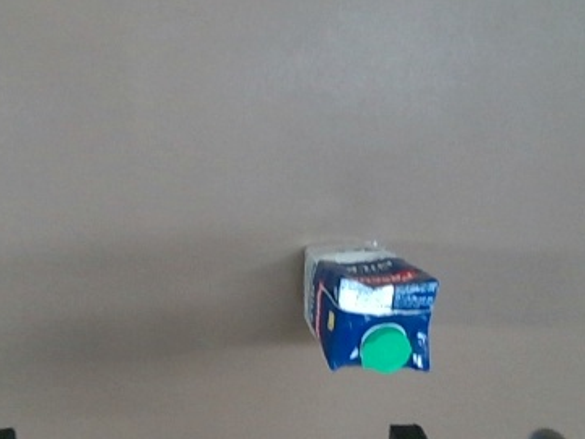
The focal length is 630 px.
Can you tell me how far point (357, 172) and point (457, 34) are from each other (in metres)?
0.158

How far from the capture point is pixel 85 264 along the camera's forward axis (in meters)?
0.615

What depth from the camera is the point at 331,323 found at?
0.396 meters

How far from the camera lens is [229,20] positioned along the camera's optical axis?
0.586m

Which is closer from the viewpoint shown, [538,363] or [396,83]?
[396,83]

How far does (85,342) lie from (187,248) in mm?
145

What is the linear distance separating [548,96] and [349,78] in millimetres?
187

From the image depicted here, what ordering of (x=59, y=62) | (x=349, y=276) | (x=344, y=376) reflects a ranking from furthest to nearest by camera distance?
(x=344, y=376) → (x=59, y=62) → (x=349, y=276)

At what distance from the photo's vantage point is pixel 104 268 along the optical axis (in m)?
0.616

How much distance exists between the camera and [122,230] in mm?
611

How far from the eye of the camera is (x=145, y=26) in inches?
23.06

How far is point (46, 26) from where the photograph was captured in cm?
58.4

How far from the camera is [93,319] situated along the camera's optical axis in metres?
0.623

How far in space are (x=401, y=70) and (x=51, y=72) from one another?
33.6 centimetres

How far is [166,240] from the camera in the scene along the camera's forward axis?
2.013 feet

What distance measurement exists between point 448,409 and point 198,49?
431 millimetres

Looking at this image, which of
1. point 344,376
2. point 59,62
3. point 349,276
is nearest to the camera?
point 349,276

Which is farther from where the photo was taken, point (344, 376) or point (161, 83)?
point (344, 376)

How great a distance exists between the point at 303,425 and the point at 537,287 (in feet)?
0.877

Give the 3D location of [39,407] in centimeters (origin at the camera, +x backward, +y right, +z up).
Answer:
(-63.5, -26.3, -19.5)

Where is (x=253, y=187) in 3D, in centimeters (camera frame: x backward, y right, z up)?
(-60.8, -3.9, 3.2)

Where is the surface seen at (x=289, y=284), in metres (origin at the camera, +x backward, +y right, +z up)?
(-0.622, -0.004, -0.064)
